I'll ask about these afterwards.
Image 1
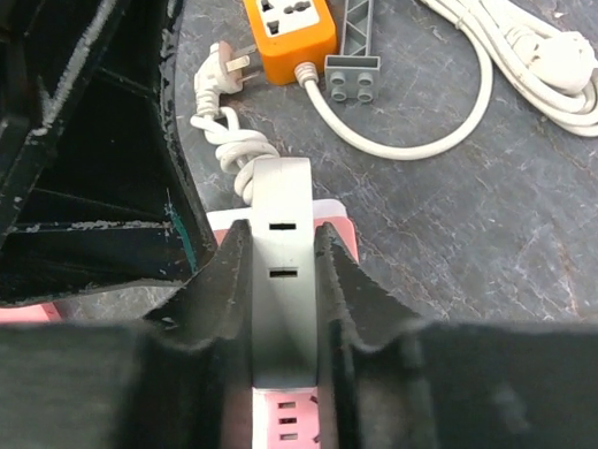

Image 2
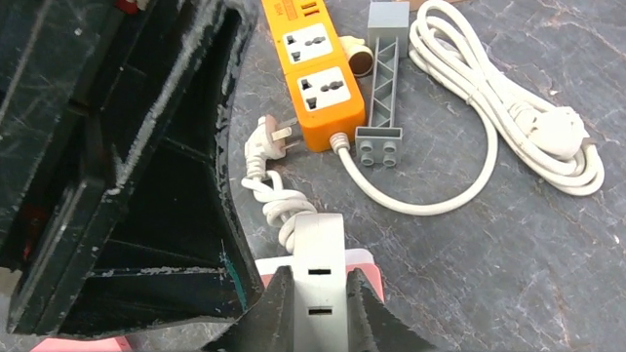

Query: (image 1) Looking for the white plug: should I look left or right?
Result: Right.
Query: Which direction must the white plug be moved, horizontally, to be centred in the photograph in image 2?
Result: Left.
